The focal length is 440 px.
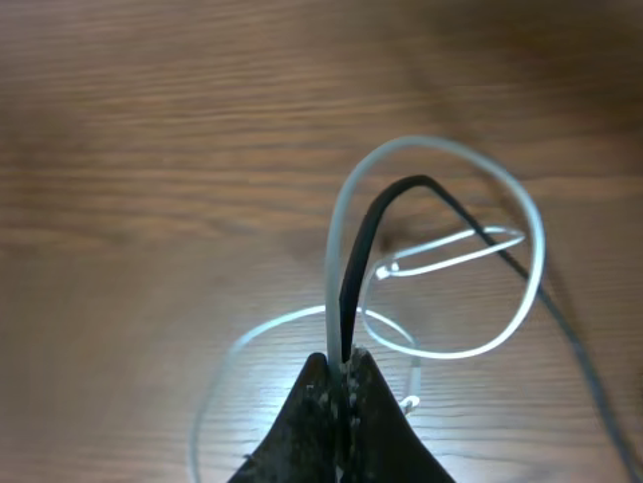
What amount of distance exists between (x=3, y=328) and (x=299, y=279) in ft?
0.80

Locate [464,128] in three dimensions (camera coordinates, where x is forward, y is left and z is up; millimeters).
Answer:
(303, -101, 80)

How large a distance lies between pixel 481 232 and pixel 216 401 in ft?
0.76

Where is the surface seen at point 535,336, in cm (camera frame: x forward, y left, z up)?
(29.9, -14.9, -6.6)

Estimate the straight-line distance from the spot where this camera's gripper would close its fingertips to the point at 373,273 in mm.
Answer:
221

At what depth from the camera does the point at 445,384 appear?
0.31 metres

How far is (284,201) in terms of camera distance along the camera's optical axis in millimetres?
321

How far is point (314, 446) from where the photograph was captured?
0.219 feet

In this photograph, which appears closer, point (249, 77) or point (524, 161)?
point (524, 161)

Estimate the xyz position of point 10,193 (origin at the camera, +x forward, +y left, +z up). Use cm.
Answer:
(34.9, 24.8, 3.8)

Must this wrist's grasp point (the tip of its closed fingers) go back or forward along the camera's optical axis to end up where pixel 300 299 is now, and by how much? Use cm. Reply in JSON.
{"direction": "forward", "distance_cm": 22.5}

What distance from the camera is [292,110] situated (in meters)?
0.32

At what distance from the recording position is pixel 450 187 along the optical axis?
30.5cm

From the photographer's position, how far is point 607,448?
294mm

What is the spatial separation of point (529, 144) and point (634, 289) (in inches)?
4.79

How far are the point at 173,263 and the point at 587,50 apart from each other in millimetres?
333

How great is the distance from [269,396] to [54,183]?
0.24 meters

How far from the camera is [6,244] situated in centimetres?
35.0

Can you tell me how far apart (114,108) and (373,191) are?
8.24 inches

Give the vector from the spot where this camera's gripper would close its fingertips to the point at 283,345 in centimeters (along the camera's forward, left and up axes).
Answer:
(22.7, 3.0, -4.2)

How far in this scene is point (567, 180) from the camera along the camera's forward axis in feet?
0.97

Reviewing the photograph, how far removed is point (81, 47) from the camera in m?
0.34

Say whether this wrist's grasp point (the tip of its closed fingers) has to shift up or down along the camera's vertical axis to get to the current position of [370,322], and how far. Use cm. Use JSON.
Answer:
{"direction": "down", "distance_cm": 2.4}

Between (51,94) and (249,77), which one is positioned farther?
(51,94)

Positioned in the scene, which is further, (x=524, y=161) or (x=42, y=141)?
(x=42, y=141)
